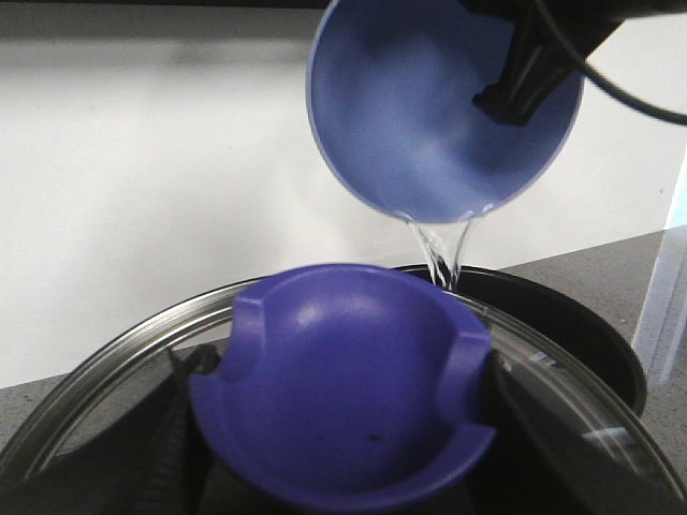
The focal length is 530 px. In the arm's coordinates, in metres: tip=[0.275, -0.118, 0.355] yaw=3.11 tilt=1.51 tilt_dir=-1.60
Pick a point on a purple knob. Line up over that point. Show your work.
Purple knob: pixel (344, 387)
Where the gripper would land: (342, 386)
Gap right in the image ≈ 0.001 m
Gap up in the image ≈ -0.005 m
Image right, in the arm's axes = (cos(yaw), sin(yaw)) = (cos(3.11), sin(3.11)) = (-1.000, 0.032)
Image up, in the arm's axes = (-sin(yaw), cos(yaw)) = (-0.032, -1.000)
Move = gap right × image right + gap up × image up = 0.001 × (-1.000, 0.032) + (-0.005) × (-0.032, -1.000) = (-0.001, 0.005) m
Goal = tip + move = (0.275, -0.118) + (-0.001, 0.005) = (0.274, -0.113) m
Length of the move = √((-0.001)² + 0.005²) = 0.005 m
Lined up already (within 0.02 m)? 0.005 < 0.02, so yes
